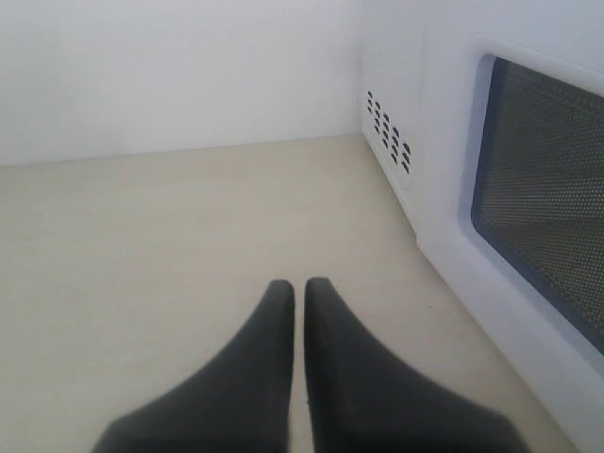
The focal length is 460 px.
How long is a straight line from the fingertips to the microwave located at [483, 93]? Report lengths in centimetres.
Answer:
24.2 cm
